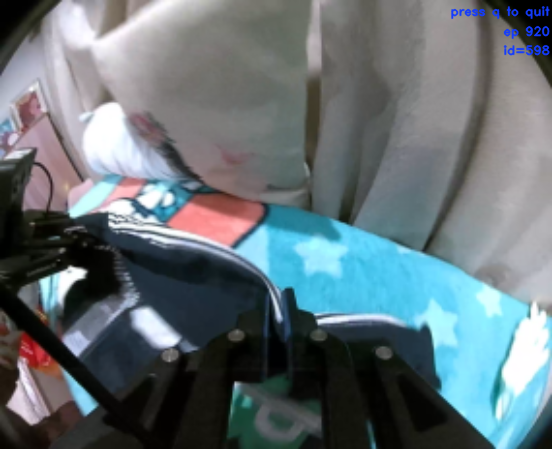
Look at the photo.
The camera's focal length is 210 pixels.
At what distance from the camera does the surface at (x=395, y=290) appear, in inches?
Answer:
Roughly 7.5 inches.
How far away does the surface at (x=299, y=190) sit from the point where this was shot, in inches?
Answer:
Roughly 10.3 inches.
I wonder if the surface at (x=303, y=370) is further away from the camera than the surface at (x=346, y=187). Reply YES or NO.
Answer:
NO.
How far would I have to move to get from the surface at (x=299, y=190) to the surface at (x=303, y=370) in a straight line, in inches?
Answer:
Roughly 8.9 inches.
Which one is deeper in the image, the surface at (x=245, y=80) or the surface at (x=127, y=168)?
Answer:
The surface at (x=127, y=168).
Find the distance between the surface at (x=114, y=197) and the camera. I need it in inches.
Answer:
Roughly 15.5 inches.
